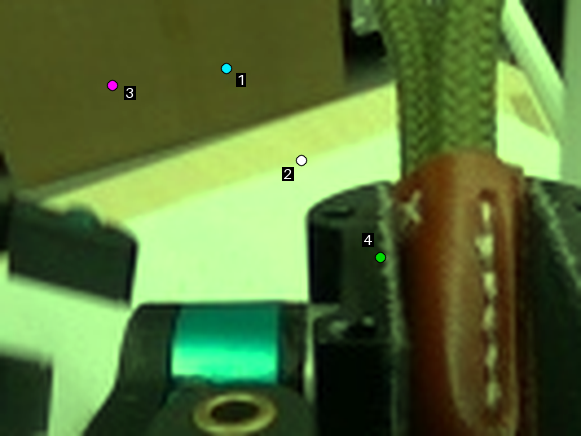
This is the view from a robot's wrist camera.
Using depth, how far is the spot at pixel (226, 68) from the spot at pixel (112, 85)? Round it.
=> 23 cm
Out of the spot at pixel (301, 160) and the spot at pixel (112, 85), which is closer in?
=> the spot at pixel (301, 160)
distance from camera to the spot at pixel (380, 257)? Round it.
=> 9 cm
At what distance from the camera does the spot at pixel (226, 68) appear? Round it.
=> 198 cm
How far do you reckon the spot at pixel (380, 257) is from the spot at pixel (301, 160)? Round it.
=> 46 cm
